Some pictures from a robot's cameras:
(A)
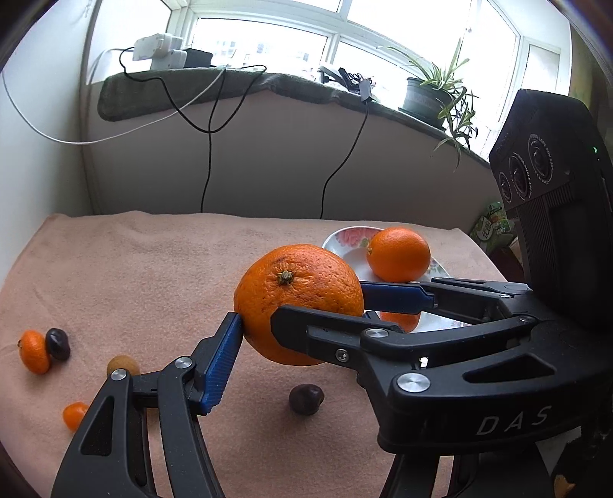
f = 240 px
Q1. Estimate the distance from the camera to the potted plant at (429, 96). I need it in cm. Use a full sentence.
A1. The camera sees the potted plant at (429, 96) at a depth of 42.1 centimeters.

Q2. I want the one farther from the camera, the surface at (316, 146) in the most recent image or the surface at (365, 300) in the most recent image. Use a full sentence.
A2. Between the surface at (365, 300) in the most recent image and the surface at (316, 146) in the most recent image, the one that lies farther from the camera is the surface at (316, 146) in the most recent image.

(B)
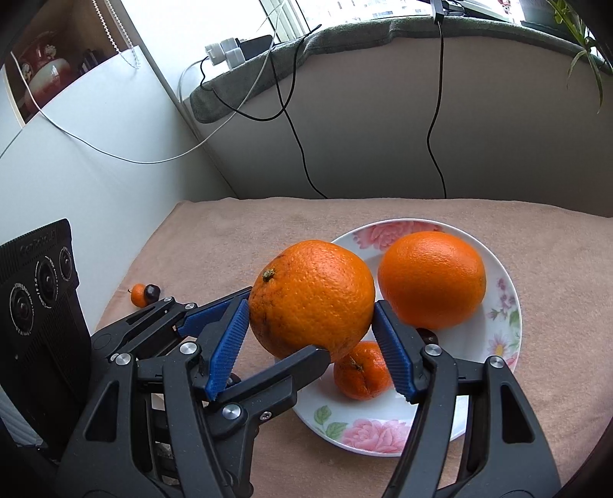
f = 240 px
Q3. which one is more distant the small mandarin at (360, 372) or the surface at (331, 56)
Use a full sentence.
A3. Depth comparison of the small mandarin at (360, 372) and the surface at (331, 56): the farther is the surface at (331, 56).

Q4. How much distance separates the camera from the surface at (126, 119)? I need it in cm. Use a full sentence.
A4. From the viewpoint of this photo, the surface at (126, 119) is 31.5 centimeters away.

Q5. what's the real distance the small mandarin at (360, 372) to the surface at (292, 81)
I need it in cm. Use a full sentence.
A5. Taking depth into account, the small mandarin at (360, 372) and the surface at (292, 81) are 35.5 centimeters apart.

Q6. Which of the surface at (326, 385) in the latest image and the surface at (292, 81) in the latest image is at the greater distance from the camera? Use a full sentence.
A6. Between the surface at (292, 81) in the latest image and the surface at (326, 385) in the latest image, the one that lies farther from the camera is the surface at (292, 81) in the latest image.

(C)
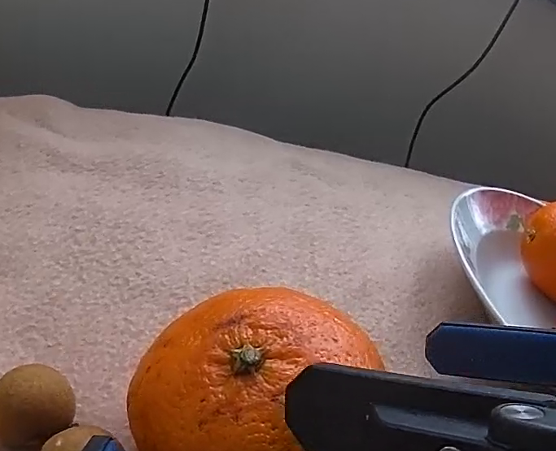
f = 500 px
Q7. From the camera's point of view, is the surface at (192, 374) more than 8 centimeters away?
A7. Yes.

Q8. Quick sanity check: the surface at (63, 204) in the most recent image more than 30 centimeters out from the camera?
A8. No.

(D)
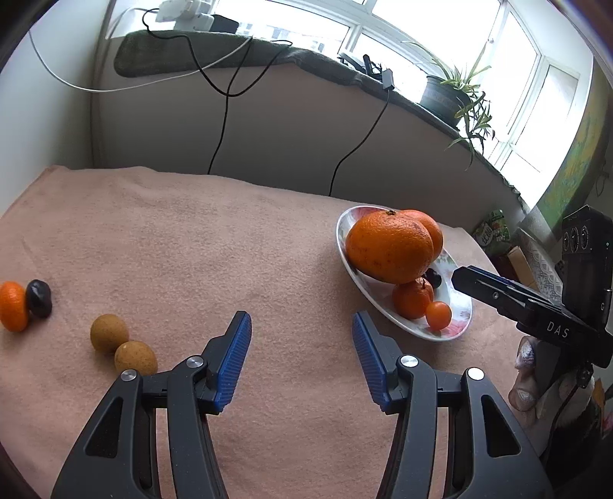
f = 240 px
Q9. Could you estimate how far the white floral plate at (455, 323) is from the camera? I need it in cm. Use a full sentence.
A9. The z-distance from the camera to the white floral plate at (455, 323) is 18.7 centimeters.

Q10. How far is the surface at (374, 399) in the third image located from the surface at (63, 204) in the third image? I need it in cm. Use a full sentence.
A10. The 3D distance between the surface at (374, 399) in the third image and the surface at (63, 204) in the third image comes to 17.6 centimeters.

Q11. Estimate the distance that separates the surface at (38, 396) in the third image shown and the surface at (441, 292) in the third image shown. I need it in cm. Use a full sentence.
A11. From the surface at (38, 396) in the third image shown to the surface at (441, 292) in the third image shown it is 19.4 centimeters.

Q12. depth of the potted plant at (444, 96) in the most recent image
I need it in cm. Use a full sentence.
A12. The depth of the potted plant at (444, 96) in the most recent image is 40.5 centimeters.

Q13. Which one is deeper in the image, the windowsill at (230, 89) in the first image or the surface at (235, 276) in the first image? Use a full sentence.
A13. Measured from the camera, the farther of the surface at (235, 276) in the first image and the windowsill at (230, 89) in the first image is the windowsill at (230, 89) in the first image.

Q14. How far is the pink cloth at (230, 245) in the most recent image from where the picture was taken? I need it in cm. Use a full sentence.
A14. The pink cloth at (230, 245) in the most recent image lies at roughly 19.6 centimeters from the camera.

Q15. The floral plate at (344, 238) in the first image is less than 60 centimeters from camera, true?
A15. Yes.

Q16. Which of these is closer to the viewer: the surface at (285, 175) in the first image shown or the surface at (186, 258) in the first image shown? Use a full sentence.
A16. The surface at (285, 175) in the first image shown and the surface at (186, 258) in the first image shown differ in depth, and the closer of them is the surface at (186, 258) in the first image shown.

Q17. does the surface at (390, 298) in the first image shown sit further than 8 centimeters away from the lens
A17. Yes.

